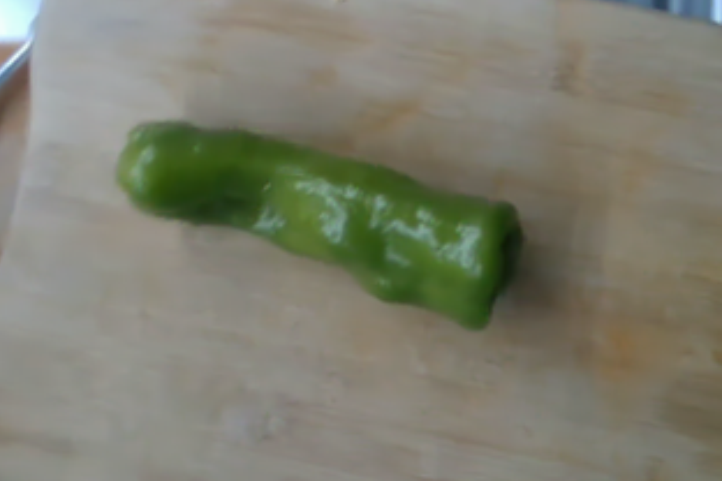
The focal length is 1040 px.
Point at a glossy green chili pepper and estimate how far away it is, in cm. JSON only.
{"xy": [424, 243], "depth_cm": 36.1}
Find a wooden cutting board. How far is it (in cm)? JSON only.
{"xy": [197, 387], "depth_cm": 40.8}
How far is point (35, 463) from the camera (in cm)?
40.9
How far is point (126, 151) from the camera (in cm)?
37.2
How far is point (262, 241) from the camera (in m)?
0.41
